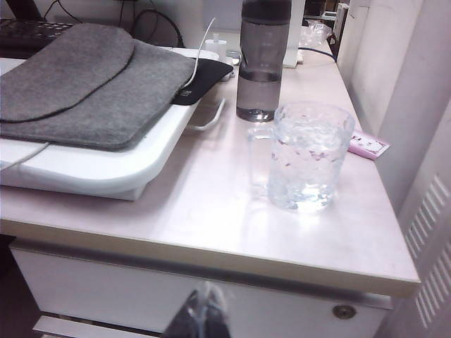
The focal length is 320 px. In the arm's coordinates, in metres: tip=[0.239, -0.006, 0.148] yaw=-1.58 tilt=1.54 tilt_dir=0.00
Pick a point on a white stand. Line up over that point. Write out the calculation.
White stand: pixel (105, 170)
Spot straight below the gripper: below the picture
Gap right in the picture ≈ -0.113 m
Gap up in the picture ≈ 0.192 m
Picture right, in the arm's axes = (cos(yaw), sin(yaw)) = (cos(-1.58), sin(-1.58)) = (-0.009, -1.000)
Picture up, in the arm's axes = (-sin(yaw), cos(yaw)) = (1.000, -0.009)
Move = gap right × picture right + gap up × picture up = -0.113 × (-0.009, -1.000) + 0.192 × (1.000, -0.009) = (0.193, 0.111) m
Goal = tip + move = (0.239, -0.006) + (0.193, 0.111) = (0.432, 0.105) m
Length of the move = √(0.193² + 0.111²) = 0.223 m
Lined up before moving (within 0.02 m)? 0.223 ≥ 0.02, so no
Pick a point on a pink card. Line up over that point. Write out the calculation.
Pink card: pixel (369, 146)
Spot straight below the gripper: below the picture
Gap right in the picture ≈ 0.196 m
Gap up in the picture ≈ 0.349 m
Picture right, in the arm's axes = (cos(yaw), sin(yaw)) = (cos(-1.58), sin(-1.58)) = (-0.009, -1.000)
Picture up, in the arm's axes = (-sin(yaw), cos(yaw)) = (1.000, -0.009)
Move = gap right × picture right + gap up × picture up = 0.196 × (-0.009, -1.000) + 0.349 × (1.000, -0.009) = (0.347, -0.199) m
Goal = tip + move = (0.239, -0.006) + (0.347, -0.199) = (0.586, -0.205) m
Length of the move = √(0.347² + (-0.199)²) = 0.400 m
Lined up before moving (within 0.02 m)? 0.400 ≥ 0.02, so no
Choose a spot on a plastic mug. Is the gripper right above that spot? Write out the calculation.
Plastic mug: pixel (307, 155)
Spot straight below the gripper: below the picture
Gap right in the picture ≈ 0.076 m
Gap up in the picture ≈ 0.208 m
Picture right, in the arm's axes = (cos(yaw), sin(yaw)) = (cos(-1.58), sin(-1.58)) = (-0.009, -1.000)
Picture up, in the arm's axes = (-sin(yaw), cos(yaw)) = (1.000, -0.009)
Move = gap right × picture right + gap up × picture up = 0.076 × (-0.009, -1.000) + 0.208 × (1.000, -0.009) = (0.207, -0.078) m
Goal = tip + move = (0.239, -0.006) + (0.207, -0.078) = (0.446, -0.084) m
Length of the move = √(0.207² + (-0.078)²) = 0.221 m
Lined up (within 0.02 m)? 0.221 ≥ 0.02, so no
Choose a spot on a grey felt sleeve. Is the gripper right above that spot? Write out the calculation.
Grey felt sleeve: pixel (91, 84)
Spot straight below the gripper: below the picture
Gap right in the picture ≈ -0.181 m
Gap up in the picture ≈ 0.358 m
Picture right, in the arm's axes = (cos(yaw), sin(yaw)) = (cos(-1.58), sin(-1.58)) = (-0.009, -1.000)
Picture up, in the arm's axes = (-sin(yaw), cos(yaw)) = (1.000, -0.009)
Move = gap right × picture right + gap up × picture up = -0.181 × (-0.009, -1.000) + 0.358 × (1.000, -0.009) = (0.360, 0.178) m
Goal = tip + move = (0.239, -0.006) + (0.360, 0.178) = (0.599, 0.172) m
Length of the move = √(0.360² + 0.178²) = 0.402 m
Lined up (within 0.02 m)? 0.402 ≥ 0.02, so no
